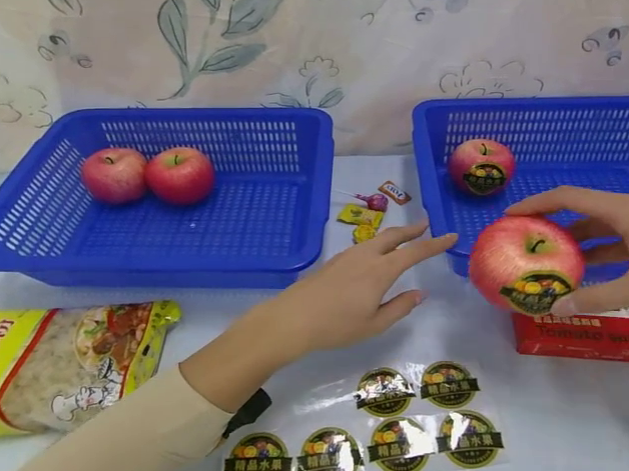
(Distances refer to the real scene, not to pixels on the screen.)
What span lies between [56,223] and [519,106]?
0.591 meters

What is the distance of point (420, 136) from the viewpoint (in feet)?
1.742

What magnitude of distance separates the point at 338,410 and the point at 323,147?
302 millimetres

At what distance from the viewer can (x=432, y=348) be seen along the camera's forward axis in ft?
1.544

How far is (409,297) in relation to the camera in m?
0.416

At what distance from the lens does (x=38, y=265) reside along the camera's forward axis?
0.548 meters

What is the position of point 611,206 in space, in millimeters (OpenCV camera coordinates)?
(202, -22, 306)

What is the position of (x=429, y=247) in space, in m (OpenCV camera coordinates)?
(0.096, 0.010, 0.385)

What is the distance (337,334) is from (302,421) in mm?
125

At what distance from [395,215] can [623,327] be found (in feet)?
0.903

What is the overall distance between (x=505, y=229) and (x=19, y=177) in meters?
0.506

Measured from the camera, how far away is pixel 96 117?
616 mm

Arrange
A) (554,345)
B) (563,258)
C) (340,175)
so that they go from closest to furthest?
(563,258)
(554,345)
(340,175)

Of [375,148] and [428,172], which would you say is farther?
[375,148]

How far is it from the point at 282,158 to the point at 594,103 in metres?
0.414

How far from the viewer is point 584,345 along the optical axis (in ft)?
1.423

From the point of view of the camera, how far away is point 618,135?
1.938 ft

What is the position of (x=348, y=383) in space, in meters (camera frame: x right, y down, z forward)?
(0.033, 0.151, 0.449)

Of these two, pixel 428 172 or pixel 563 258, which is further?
pixel 428 172

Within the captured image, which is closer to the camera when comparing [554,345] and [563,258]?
[563,258]

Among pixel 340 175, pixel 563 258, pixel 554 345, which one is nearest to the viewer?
pixel 563 258

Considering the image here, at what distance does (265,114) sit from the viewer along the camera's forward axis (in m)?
0.600

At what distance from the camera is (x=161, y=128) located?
24.53 inches
